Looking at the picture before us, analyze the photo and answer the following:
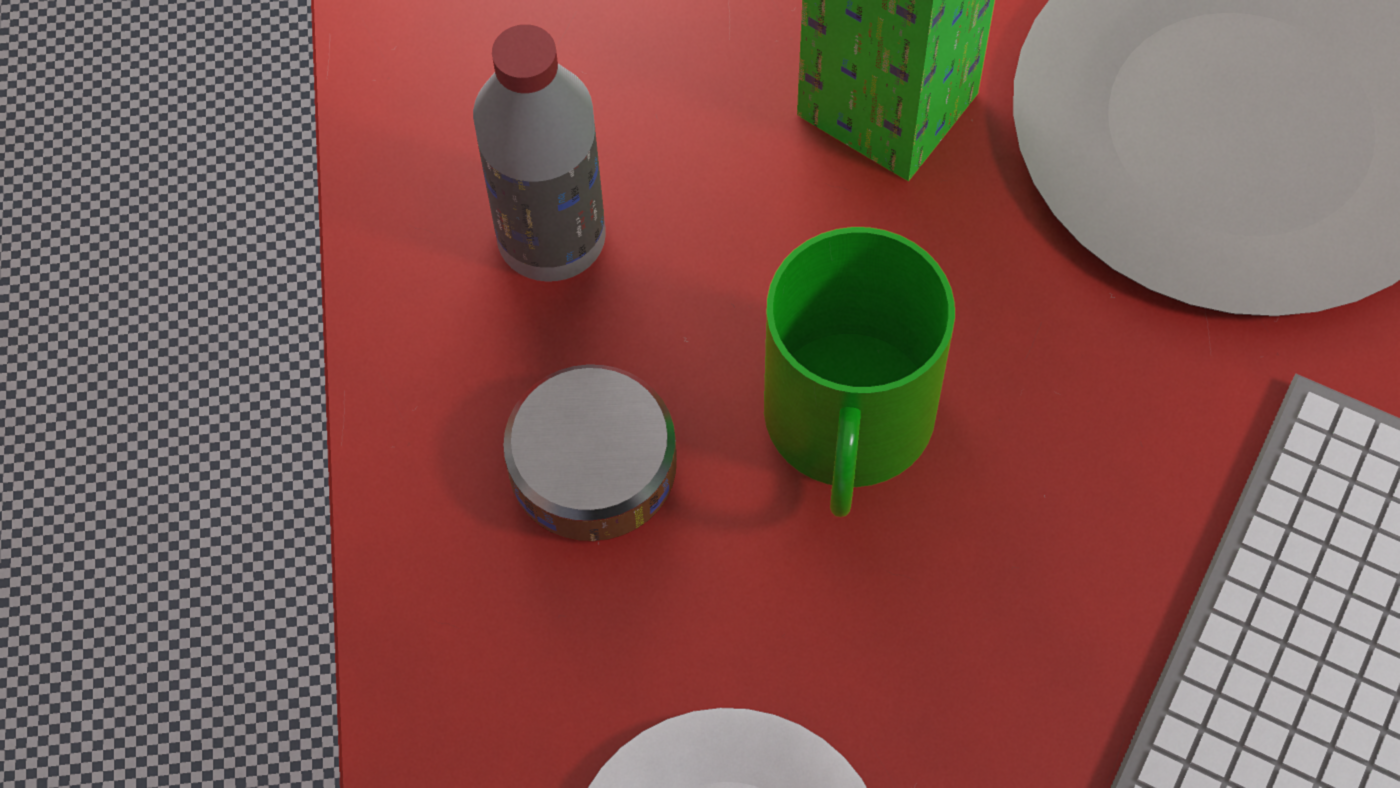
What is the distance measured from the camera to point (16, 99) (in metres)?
2.24

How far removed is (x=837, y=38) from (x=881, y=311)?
5.54 inches

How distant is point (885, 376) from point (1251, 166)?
0.24 m

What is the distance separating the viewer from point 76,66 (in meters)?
2.26

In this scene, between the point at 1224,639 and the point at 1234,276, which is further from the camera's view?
the point at 1234,276

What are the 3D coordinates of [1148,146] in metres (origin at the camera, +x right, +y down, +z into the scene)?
(0.243, -0.134, 1.181)

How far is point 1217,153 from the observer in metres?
1.18

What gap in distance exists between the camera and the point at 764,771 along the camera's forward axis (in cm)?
102.8

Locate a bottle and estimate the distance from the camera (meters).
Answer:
(539, 158), 1.047 meters

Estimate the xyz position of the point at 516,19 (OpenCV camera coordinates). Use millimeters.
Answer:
(-103, -211, 1228)

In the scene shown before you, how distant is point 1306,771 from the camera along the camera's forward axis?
3.332ft

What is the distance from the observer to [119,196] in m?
2.19

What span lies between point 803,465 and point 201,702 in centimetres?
102.6

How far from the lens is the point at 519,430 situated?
107.8cm

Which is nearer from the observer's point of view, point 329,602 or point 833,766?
point 833,766

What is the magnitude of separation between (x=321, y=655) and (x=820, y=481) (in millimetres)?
983

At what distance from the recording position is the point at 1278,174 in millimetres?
1172

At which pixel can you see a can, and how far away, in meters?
(590,452), 1.072 meters

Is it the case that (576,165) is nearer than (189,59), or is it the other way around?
(576,165)
